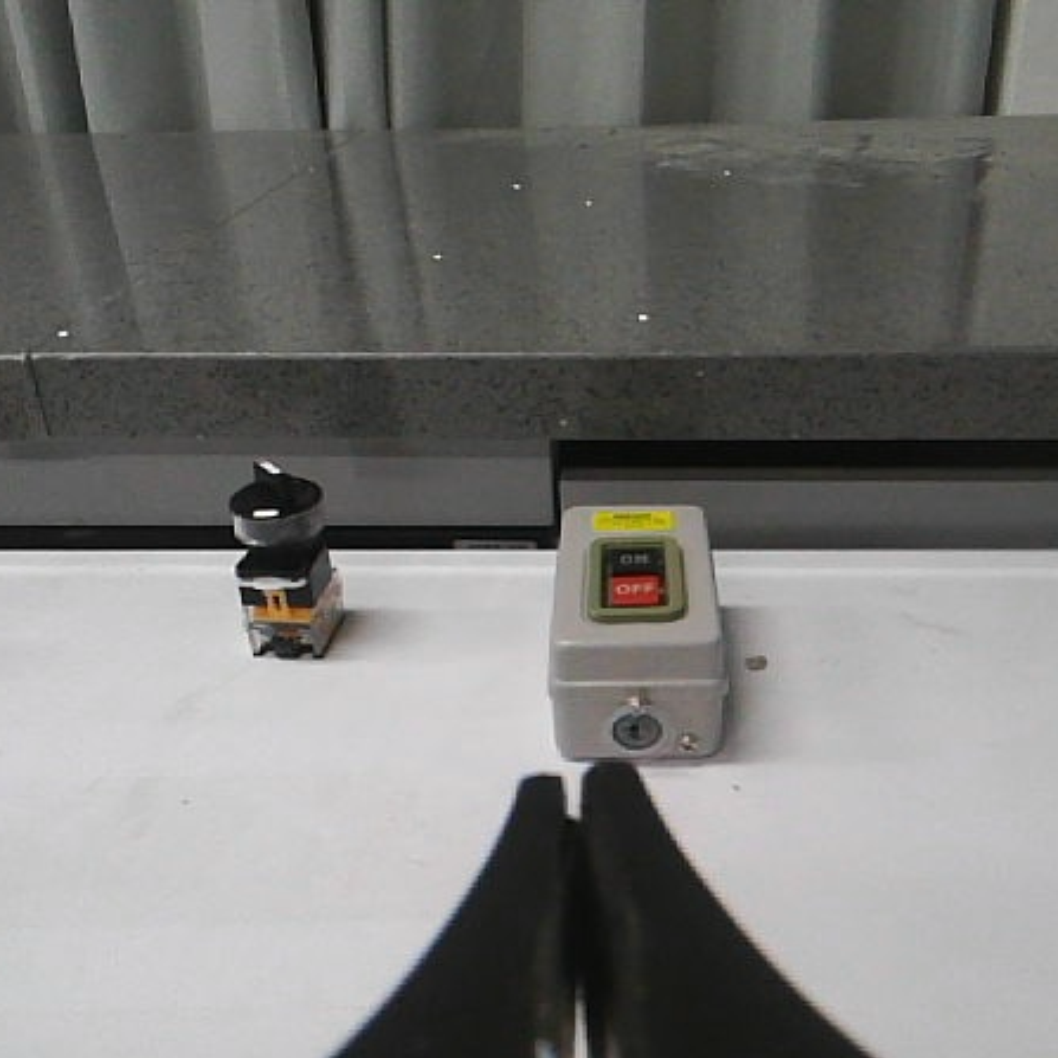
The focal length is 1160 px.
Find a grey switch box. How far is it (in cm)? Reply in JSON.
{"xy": [635, 633], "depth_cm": 38.0}
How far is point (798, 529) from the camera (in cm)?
52.9
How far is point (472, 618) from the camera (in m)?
0.483
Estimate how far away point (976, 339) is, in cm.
48.2
